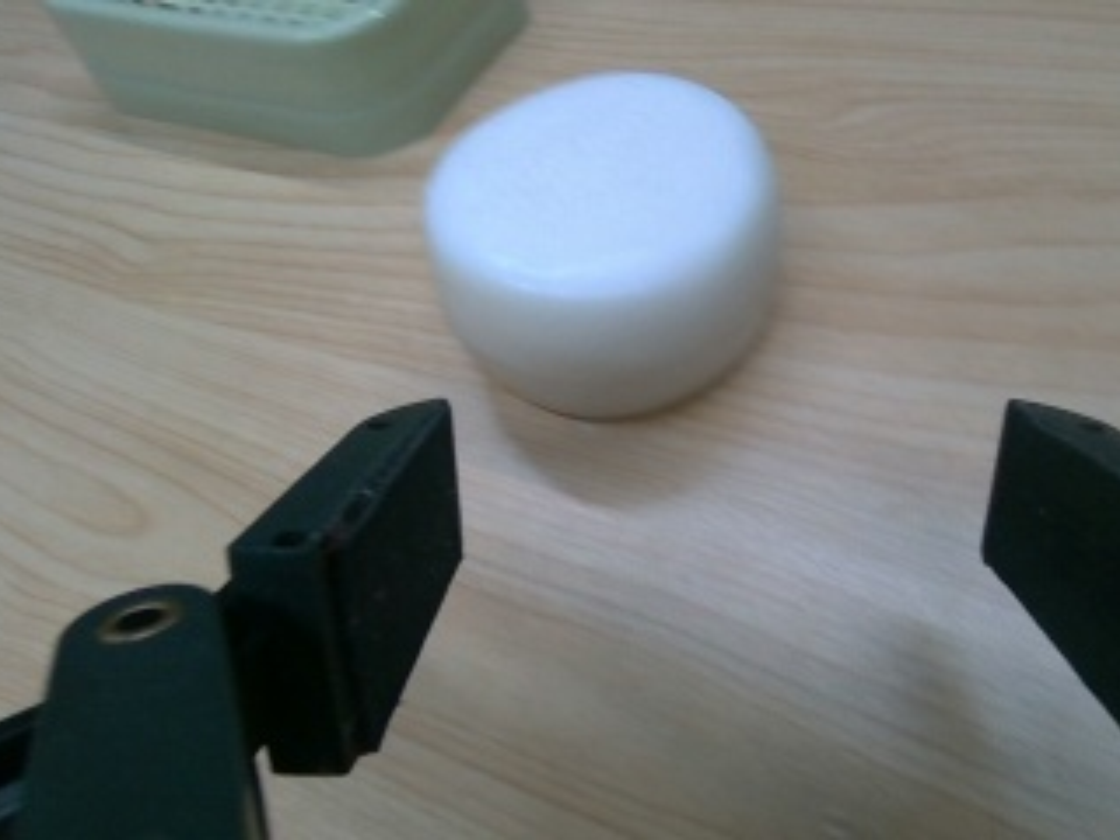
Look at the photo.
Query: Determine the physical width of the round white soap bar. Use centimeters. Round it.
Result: 6 centimeters
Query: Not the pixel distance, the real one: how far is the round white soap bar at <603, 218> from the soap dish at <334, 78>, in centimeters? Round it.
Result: 11 centimeters
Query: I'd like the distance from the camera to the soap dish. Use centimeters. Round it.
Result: 19 centimeters
